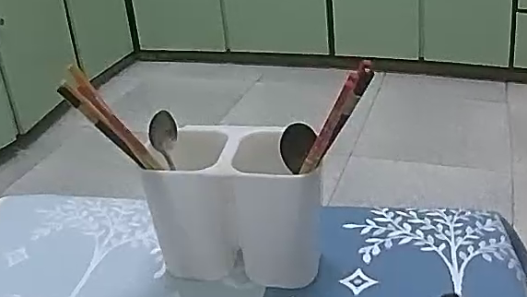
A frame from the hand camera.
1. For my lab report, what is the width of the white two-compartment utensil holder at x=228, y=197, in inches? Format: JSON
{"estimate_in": 5.5}
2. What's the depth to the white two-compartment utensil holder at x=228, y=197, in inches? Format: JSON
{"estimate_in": 17.5}
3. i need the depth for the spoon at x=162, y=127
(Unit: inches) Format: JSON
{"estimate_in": 19.4}
